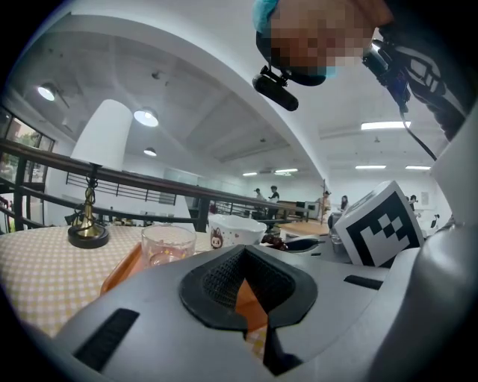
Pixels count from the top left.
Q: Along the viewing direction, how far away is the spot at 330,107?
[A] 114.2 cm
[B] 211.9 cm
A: B
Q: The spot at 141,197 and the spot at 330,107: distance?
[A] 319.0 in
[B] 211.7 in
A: A
